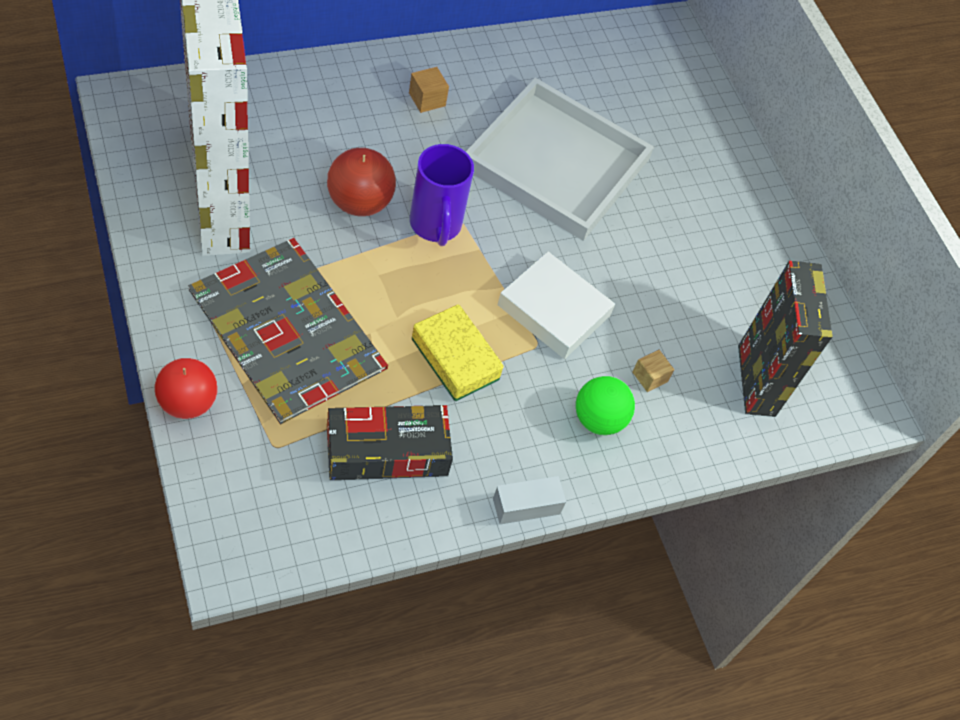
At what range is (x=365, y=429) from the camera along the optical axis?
1.33m

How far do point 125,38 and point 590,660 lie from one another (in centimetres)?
127.1

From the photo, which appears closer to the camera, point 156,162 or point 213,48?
point 213,48

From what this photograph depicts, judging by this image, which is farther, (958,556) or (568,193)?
(958,556)

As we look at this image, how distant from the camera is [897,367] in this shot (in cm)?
151.1

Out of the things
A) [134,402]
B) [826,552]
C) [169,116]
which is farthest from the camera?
[134,402]

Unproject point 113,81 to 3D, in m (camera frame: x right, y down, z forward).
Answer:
(-0.466, -0.354, 1.591)

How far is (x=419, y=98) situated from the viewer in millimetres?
1625

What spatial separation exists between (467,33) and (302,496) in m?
0.73

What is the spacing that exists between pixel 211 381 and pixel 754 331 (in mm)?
621

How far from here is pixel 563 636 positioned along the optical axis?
2.18m

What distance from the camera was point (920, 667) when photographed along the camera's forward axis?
7.377 ft

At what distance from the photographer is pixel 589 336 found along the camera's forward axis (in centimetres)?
149.2

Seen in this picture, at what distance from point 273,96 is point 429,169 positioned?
0.26 meters

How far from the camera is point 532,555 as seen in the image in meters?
2.25

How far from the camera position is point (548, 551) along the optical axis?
7.421 feet

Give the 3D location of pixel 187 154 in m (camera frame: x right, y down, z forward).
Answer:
(-0.361, -0.254, 1.547)
